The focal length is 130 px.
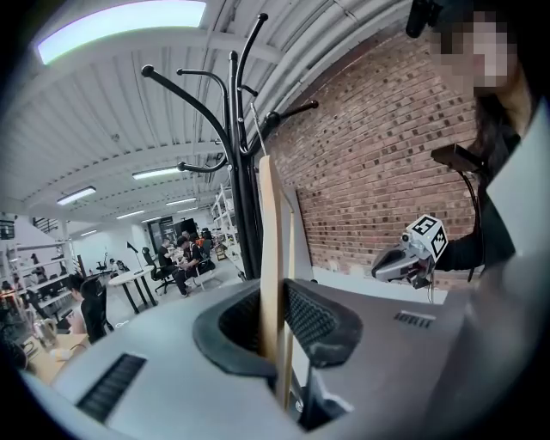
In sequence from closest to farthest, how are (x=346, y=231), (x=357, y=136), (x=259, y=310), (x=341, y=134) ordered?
1. (x=259, y=310)
2. (x=357, y=136)
3. (x=341, y=134)
4. (x=346, y=231)

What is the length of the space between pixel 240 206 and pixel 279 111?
6.022 feet

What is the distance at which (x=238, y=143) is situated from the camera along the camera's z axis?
0.23 m

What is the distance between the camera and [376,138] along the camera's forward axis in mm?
777

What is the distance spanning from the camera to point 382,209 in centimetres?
89.4

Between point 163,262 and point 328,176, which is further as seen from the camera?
point 163,262

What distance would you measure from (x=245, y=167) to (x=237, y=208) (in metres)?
0.08

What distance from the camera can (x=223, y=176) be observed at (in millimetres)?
3536

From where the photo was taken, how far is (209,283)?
2.64m

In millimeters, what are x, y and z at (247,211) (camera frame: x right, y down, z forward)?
(-54, -14, 255)

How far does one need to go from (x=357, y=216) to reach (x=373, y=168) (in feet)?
1.46

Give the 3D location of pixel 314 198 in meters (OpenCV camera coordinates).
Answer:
(0.469, -0.246, 1.479)

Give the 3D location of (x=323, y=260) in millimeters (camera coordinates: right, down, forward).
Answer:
(626, 544, 1576)

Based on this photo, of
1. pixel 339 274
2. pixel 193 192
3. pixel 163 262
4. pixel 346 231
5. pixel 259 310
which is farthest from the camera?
pixel 193 192

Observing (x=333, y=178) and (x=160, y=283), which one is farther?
(x=160, y=283)

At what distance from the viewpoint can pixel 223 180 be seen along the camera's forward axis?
12.321 feet

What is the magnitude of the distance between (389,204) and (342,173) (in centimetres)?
51.3

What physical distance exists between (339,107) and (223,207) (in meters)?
3.23

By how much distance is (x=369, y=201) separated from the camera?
0.98m

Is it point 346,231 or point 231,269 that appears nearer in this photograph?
point 346,231

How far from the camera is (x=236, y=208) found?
24.9 cm

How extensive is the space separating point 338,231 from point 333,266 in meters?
0.48

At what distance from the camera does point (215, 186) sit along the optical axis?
4432 millimetres
